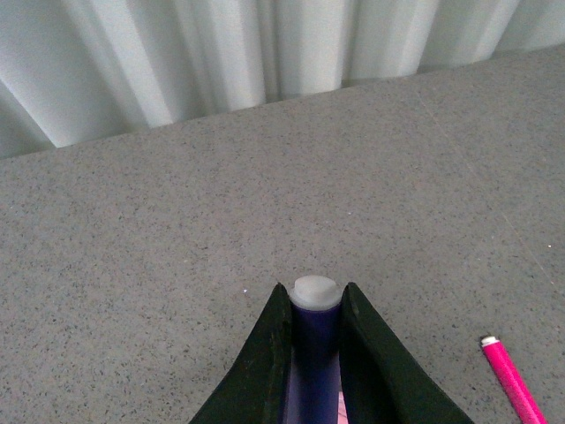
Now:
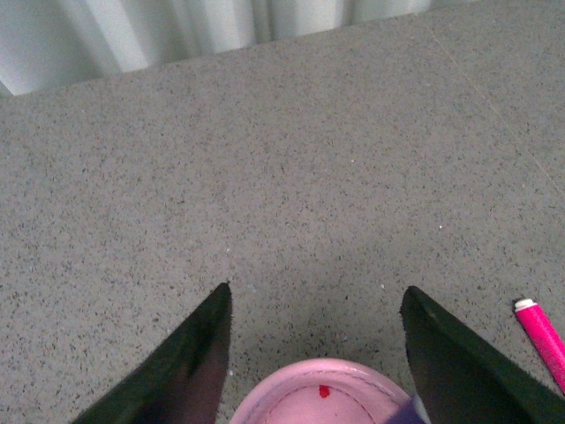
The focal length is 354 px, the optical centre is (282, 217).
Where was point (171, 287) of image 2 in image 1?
[198, 323]
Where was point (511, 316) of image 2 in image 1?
[479, 350]
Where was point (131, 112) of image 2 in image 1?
[159, 165]
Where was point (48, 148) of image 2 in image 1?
[89, 197]
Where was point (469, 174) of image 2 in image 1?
[447, 226]
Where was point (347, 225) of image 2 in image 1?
[345, 270]
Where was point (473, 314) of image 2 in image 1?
[448, 348]
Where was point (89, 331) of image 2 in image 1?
[130, 360]
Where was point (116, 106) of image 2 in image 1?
[145, 159]
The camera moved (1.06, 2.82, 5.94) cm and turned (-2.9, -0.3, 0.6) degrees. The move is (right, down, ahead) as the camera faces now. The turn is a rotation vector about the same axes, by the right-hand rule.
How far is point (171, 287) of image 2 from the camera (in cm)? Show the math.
Match in image 1: (198, 323)
Lens distortion: small
Corrected for the turn = (198, 323) rotated by (2.9, 0.3, -0.6) degrees = (202, 304)
Parallax in x = 202 − 171 = 31 px
Pixels from centre = 202 − 282 = -80 px
Depth = (focal length × move right − pixels from centre × move ahead) / parallax = (354 × 1.06 − (-80) × 5.94) / 31 = (375.24 − (-475.2)) / 31 = 850.44 / 31 = 27.4 cm
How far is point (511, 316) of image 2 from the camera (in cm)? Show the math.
Match in image 1: (479, 350)
Lens distortion: small
Corrected for the turn = (479, 350) rotated by (2.9, 0.3, -0.6) degrees = (479, 328)
Parallax in x = 479 − 511 = -32 px
Pixels from centre = 479 − 282 = 197 px
Depth = (focal length × move right − pixels from centre × move ahead) / parallax = (354 × 1.06 − 197 × 5.94) / (-32) = (375.24 − 1170.18) / (-32) = -794.94 / (-32) = 24.8 cm
